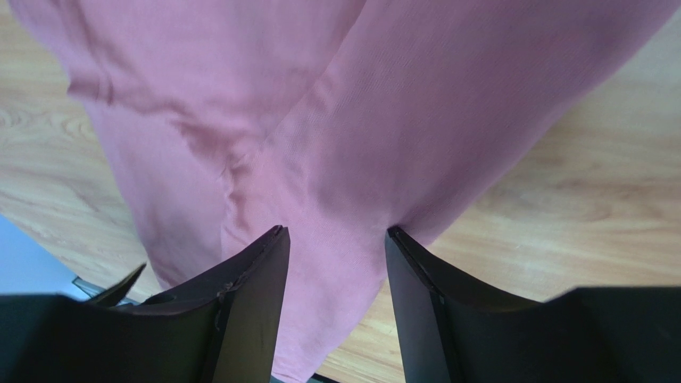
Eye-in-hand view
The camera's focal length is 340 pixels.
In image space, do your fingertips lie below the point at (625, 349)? no
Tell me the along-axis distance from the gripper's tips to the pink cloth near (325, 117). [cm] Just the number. 2.9
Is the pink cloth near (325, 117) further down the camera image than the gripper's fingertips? no
